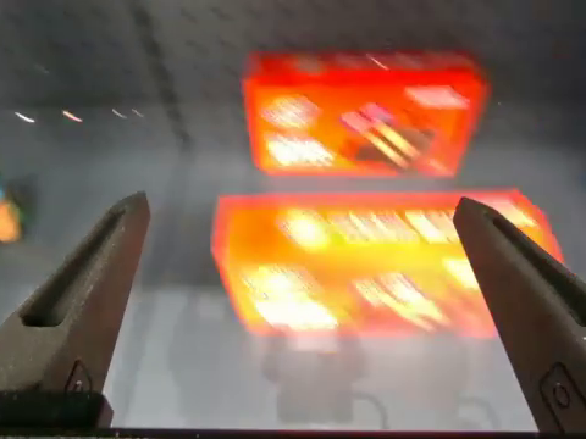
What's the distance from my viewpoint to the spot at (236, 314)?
324 millimeters.

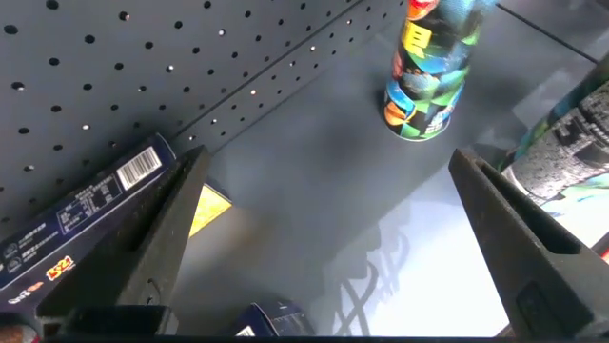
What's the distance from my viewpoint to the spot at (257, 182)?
303 millimeters.

